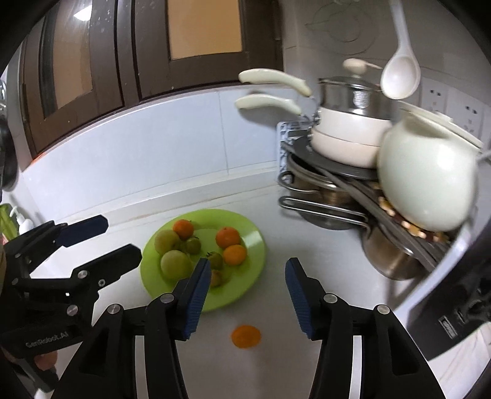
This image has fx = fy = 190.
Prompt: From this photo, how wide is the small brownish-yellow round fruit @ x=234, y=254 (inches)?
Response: Width-wise, the small brownish-yellow round fruit @ x=234, y=254 comes in at 1.5 inches.

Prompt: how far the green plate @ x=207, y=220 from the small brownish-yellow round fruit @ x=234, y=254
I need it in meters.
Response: A string stretched from the green plate @ x=207, y=220 to the small brownish-yellow round fruit @ x=234, y=254 would measure 0.121 meters.

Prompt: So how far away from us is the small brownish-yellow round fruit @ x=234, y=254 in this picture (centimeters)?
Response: The small brownish-yellow round fruit @ x=234, y=254 lies at roughly 28.7 centimeters from the camera.

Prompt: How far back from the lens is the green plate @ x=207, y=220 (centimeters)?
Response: The z-distance from the camera to the green plate @ x=207, y=220 is 38.0 centimeters.

